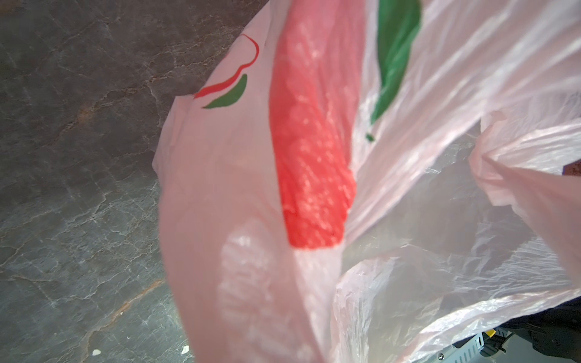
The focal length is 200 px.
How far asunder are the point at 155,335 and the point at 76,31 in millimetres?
290

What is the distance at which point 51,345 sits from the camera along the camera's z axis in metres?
0.188

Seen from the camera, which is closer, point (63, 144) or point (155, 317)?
point (63, 144)

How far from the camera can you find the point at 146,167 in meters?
0.209

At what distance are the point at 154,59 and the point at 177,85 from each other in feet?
0.101

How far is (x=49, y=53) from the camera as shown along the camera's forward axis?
0.186 metres

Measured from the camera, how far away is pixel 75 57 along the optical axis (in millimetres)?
191

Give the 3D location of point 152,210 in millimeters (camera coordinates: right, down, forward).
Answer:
(-141, 29, 212)

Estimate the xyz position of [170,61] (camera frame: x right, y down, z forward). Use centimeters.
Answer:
(-12.4, -11.7, 21.5)

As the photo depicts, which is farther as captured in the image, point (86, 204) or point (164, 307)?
point (164, 307)

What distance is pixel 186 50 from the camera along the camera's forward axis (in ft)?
0.718

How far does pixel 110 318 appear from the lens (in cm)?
20.2

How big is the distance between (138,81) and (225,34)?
0.104 m

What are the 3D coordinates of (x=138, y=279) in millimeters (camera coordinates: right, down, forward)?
(-153, 95, 208)

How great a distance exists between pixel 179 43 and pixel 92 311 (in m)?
0.267

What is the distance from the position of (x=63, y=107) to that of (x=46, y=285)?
6.06 inches

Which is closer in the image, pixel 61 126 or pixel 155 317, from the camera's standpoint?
pixel 61 126

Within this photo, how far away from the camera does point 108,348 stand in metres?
0.201

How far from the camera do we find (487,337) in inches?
14.34

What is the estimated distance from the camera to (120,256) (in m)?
0.203

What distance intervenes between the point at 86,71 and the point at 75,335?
23.6cm
